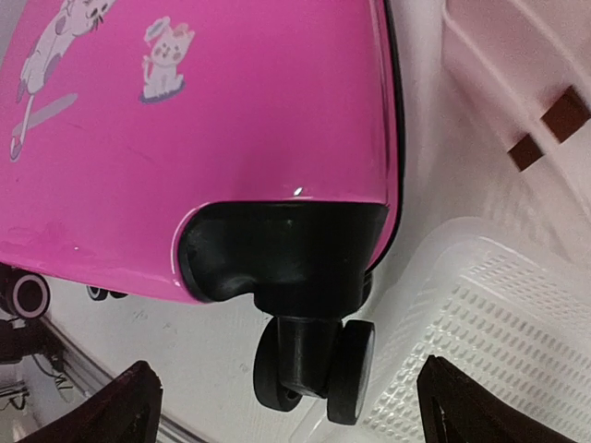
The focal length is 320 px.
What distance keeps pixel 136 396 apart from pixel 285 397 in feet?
0.250

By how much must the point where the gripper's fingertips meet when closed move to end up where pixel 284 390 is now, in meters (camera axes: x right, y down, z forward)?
(-0.003, 0.026, 0.038)

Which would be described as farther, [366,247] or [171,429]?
[171,429]

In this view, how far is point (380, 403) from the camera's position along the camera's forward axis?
0.267m

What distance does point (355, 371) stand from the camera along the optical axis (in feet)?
0.402

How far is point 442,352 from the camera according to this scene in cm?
24.9

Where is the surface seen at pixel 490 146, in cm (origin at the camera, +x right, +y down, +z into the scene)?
(18.4, -7.0, 24.4)

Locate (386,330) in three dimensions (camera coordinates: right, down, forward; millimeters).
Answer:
(90, 100, 274)

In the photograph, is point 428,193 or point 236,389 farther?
point 236,389

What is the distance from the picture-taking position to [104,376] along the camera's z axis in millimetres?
434

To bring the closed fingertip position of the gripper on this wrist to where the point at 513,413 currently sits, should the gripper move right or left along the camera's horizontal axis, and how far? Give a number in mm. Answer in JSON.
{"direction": "right", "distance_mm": 55}

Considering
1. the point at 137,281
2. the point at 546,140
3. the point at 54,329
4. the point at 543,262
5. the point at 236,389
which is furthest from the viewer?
the point at 54,329

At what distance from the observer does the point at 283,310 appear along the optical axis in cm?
11.1

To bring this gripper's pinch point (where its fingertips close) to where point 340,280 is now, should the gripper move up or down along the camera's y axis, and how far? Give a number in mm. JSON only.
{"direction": "up", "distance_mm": 31}

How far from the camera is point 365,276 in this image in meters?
0.127

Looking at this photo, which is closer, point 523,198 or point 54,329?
point 523,198

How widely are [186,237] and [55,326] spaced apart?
0.648 m

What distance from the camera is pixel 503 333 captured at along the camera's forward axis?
0.227 meters

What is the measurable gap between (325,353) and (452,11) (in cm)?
24.2

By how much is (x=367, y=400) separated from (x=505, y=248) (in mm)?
194

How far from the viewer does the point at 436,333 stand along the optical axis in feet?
0.833

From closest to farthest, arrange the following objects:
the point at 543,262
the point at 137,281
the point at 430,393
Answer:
the point at 430,393 < the point at 137,281 < the point at 543,262

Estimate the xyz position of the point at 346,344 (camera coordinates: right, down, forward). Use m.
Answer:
(0.024, 0.052, 0.127)

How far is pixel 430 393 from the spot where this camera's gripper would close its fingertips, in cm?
4.9

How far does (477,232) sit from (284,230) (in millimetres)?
221

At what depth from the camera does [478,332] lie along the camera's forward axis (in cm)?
23.7

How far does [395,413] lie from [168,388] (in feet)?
0.983
